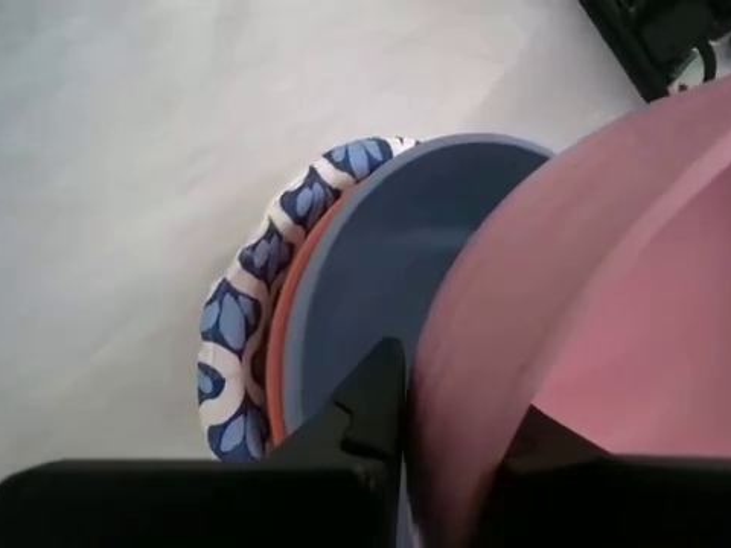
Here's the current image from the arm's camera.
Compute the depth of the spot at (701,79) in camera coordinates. 14.6 in.
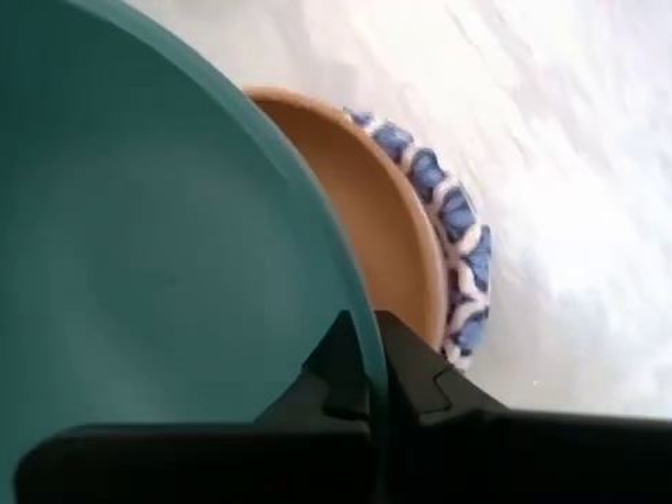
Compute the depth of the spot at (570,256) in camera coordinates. 10.4 in.
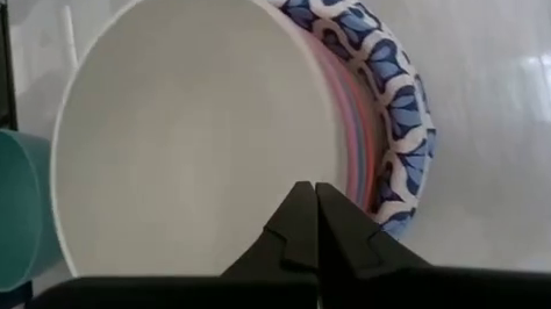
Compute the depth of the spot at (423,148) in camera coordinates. 7.2 in.
